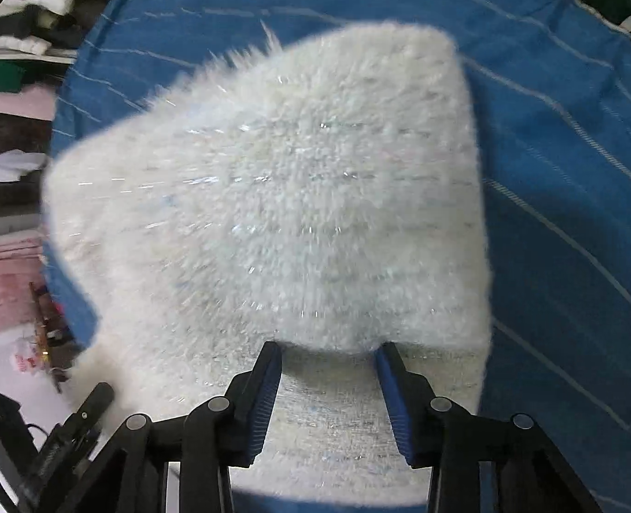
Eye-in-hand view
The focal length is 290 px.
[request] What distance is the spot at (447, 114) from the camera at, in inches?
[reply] Around 4.4 in
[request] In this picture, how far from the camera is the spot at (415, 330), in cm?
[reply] Around 12.8 cm
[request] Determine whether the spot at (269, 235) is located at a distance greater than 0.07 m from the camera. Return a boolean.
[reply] True
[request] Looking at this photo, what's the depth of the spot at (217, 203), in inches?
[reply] Around 5.7 in
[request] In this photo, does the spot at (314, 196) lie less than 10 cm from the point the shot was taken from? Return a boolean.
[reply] False
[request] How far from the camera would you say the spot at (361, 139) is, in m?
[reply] Around 0.122 m
